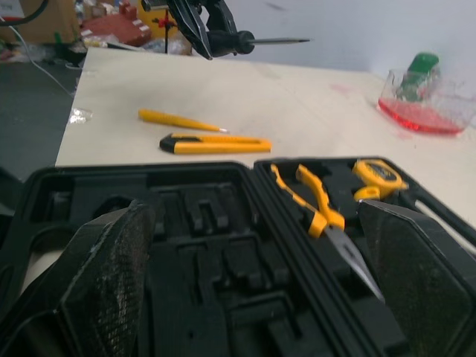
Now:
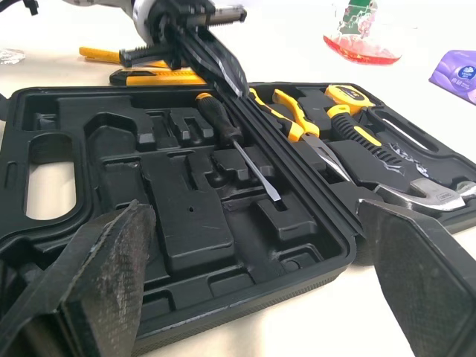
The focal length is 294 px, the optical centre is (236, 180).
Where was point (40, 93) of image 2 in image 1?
[57, 173]
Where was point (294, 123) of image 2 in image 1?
[316, 212]
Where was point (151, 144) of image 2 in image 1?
[160, 235]
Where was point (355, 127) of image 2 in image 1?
hidden
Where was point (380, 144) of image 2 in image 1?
hidden
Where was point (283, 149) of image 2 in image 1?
[302, 248]
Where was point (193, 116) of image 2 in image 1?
[209, 199]
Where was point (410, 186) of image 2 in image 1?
hidden
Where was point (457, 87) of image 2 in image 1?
out of view
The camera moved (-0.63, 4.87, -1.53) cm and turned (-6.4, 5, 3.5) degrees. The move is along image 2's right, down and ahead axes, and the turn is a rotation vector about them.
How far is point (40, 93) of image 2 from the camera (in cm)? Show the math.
In image 1: (57, 173)
Lens distortion: small
Corrected for the turn = (57, 173) rotated by (6.4, -5, -3.5) degrees = (17, 151)
Disparity in y = 151 - 93 = 58 px
Pixels from centre = 151 - 180 = -29 px
Depth = (focal length * move down - pixels from centre * move ahead) / disparity = (294 * 4.87 - (-29) * (-1.53)) / 58 = (1431.78 - 44.37) / 58 = 1387.41 / 58 = 23.9 cm
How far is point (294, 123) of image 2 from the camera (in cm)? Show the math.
In image 1: (316, 212)
Lens distortion: small
Corrected for the turn = (316, 212) rotated by (6.4, -5, -3.5) degrees = (289, 175)
Disparity in y = 175 - 123 = 52 px
Pixels from centre = 175 - 180 = -5 px
Depth = (focal length * move down - pixels from centre * move ahead) / disparity = (294 * 4.87 - (-5) * (-1.53)) / 52 = (1431.78 - 7.65) / 52 = 1424.13 / 52 = 27.4 cm
